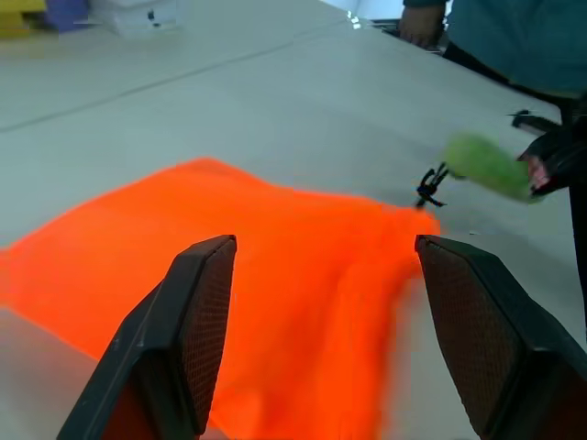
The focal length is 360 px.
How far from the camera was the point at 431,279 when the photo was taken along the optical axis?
96mm

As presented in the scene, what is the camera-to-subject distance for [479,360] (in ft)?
0.23

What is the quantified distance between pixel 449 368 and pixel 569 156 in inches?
7.14

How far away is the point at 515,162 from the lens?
203 mm

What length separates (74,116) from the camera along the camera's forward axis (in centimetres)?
26.6

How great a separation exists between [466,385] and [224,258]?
0.06 meters

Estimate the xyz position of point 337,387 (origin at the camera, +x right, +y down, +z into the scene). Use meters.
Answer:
(0.019, 0.070, 0.152)

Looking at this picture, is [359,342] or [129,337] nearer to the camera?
[129,337]

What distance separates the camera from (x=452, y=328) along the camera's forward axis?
0.269 feet

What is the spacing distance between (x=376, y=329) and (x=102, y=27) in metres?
0.42

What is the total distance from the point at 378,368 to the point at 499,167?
0.417 ft

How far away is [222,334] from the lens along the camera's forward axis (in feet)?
0.28

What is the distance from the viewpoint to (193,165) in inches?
9.66

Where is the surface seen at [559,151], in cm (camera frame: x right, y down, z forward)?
(15.3, -4.0, 20.6)

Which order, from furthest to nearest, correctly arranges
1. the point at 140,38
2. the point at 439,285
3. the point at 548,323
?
1. the point at 140,38
2. the point at 439,285
3. the point at 548,323

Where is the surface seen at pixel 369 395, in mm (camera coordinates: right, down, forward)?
(33, 75, 154)

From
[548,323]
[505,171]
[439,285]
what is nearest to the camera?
[548,323]

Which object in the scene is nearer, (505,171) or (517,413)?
(517,413)

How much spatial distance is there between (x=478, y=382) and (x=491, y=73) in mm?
788

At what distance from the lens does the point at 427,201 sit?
0.922ft

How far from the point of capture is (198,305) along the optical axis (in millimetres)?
70

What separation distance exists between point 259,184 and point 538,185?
0.17 metres

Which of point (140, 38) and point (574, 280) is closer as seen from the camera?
point (574, 280)
